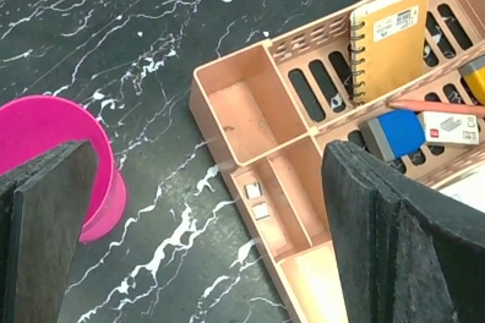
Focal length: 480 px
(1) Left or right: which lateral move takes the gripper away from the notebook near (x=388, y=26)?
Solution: left
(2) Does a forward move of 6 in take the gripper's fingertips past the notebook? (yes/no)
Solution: no
